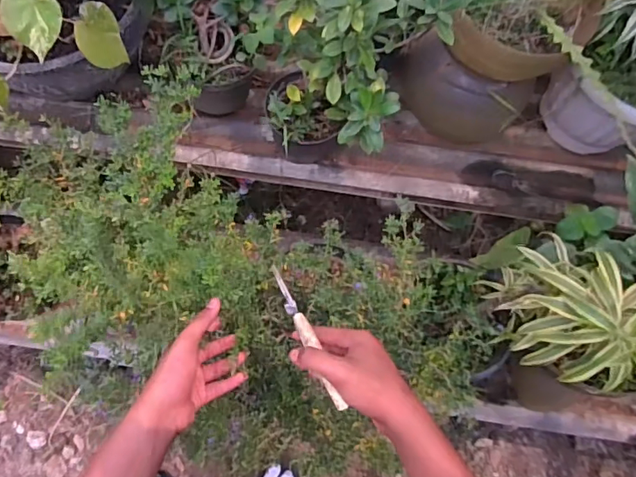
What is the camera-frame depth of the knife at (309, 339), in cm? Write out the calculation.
Edge pixels: (273, 266), (343, 411)
Physical size parallel to the image plane ≈ 16.7 cm
Size in pixels = √((343 − 273)² + (411 − 266)²) = 161 px
Focal length ≈ 500 px
Distance from the camera = focal length × physical size ÷ size in pixels = 500 × 16.7 ÷ 161 = 51.9 cm
